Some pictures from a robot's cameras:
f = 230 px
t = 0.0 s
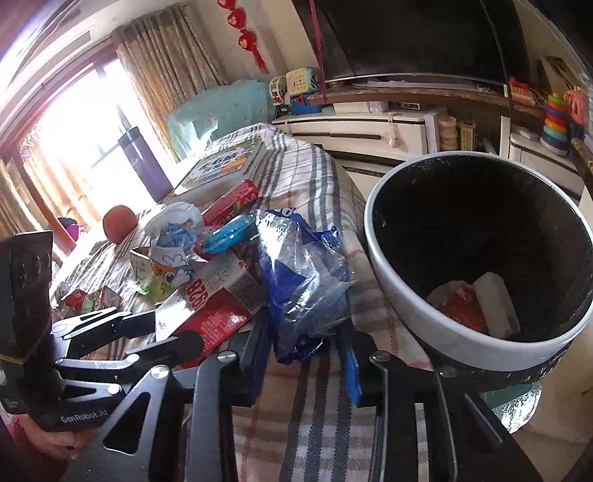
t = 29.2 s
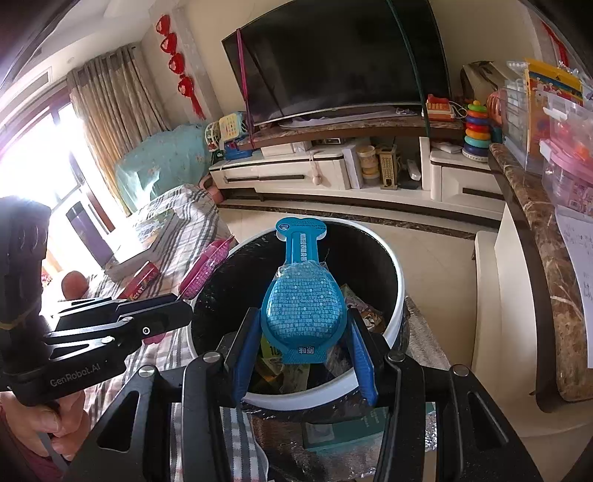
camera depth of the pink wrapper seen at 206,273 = 6.6 inches.
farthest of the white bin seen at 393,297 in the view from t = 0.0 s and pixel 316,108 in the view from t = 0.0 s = Pixel 316,108 in the view from t = 0.0 s.
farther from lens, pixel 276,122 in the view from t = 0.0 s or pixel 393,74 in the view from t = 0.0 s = Pixel 276,122 in the view from t = 0.0 s.
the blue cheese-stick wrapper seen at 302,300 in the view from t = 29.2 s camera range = 4.4 inches.
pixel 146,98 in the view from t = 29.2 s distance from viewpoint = 58.6 inches.
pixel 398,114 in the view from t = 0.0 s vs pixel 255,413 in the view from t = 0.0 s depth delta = 28.4 inches.
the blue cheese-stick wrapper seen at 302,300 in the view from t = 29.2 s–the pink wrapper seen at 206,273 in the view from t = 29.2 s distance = 3.7 inches.
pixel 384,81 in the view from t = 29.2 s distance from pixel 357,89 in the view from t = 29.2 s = 5.9 inches.
